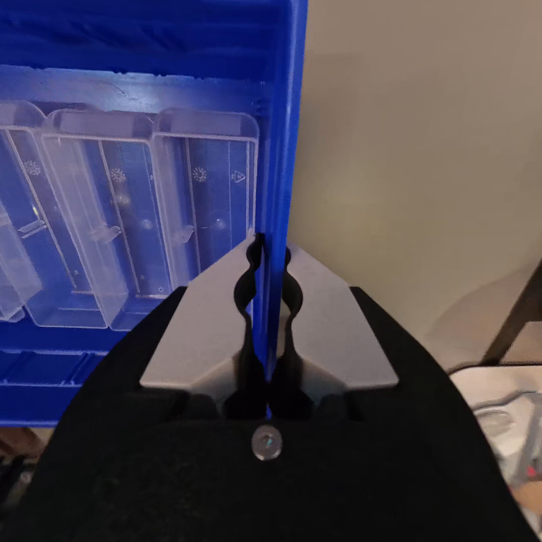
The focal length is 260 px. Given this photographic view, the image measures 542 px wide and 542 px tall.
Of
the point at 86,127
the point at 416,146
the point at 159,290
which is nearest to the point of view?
the point at 86,127

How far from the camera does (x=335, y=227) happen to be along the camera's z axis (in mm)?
207

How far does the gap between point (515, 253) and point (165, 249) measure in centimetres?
28.5

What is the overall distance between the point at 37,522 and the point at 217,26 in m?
0.14

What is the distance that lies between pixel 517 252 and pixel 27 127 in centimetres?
35.5

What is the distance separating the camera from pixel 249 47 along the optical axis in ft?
0.33

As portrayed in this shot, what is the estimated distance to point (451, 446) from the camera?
0.05 metres

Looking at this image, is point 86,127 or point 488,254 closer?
point 86,127

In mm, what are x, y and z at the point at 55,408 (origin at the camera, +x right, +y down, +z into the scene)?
(-139, 88, 170)

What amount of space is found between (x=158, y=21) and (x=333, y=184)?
0.14 metres

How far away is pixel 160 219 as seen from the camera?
176 mm

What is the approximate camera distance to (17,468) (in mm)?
1798

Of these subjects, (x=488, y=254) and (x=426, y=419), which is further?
(x=488, y=254)

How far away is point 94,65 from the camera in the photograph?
0.421 ft

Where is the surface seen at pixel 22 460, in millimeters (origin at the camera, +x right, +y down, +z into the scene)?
(-1712, 1301, 1826)

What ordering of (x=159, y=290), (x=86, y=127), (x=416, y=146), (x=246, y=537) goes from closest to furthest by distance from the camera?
(x=246, y=537) → (x=86, y=127) → (x=416, y=146) → (x=159, y=290)

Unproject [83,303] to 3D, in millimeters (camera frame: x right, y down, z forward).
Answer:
(-153, 25, 212)

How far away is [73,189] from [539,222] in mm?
339

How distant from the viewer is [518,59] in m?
0.15

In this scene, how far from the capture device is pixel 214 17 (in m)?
0.08

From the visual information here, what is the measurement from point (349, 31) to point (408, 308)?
224mm

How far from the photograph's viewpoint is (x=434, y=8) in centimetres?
13.7

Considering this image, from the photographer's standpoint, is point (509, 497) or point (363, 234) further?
point (363, 234)
